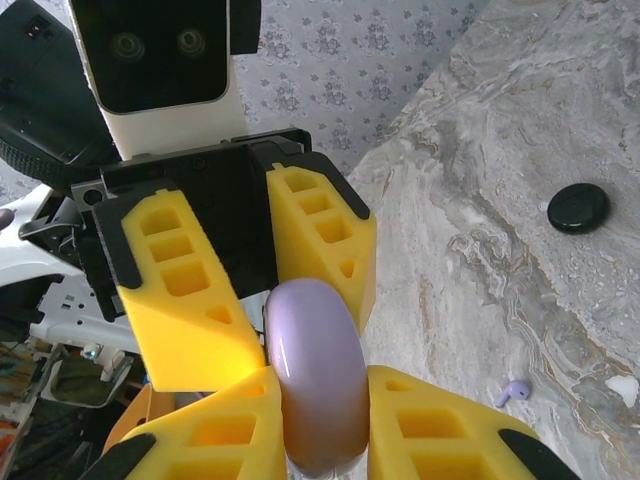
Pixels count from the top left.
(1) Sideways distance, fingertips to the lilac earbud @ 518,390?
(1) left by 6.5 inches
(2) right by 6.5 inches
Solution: 2
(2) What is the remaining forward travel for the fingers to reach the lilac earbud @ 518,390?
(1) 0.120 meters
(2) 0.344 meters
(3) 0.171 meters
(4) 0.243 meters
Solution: 3
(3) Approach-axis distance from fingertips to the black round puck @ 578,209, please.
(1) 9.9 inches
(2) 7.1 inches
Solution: 1
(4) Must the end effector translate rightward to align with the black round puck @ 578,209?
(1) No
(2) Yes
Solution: 2
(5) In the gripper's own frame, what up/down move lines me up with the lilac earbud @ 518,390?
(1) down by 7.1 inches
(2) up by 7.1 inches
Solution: 1
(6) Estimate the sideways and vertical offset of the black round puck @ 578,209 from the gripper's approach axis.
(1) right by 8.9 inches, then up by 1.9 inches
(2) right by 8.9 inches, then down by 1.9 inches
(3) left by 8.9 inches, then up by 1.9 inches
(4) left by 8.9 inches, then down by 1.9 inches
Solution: 2
